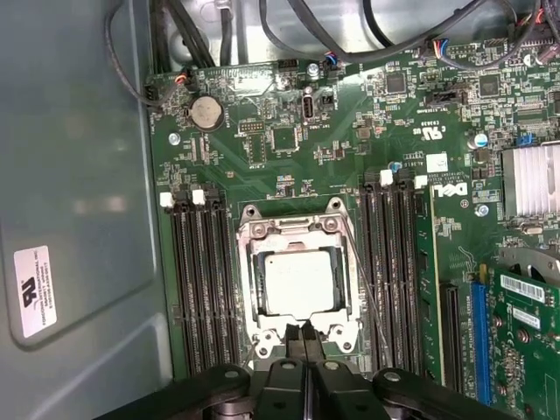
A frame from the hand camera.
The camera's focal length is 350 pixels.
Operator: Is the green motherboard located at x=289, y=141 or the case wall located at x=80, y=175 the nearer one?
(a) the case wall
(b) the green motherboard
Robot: a
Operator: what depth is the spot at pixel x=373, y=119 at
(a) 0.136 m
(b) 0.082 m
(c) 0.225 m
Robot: c
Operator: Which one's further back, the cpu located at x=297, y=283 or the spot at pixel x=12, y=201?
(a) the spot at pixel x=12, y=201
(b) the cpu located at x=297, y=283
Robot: b
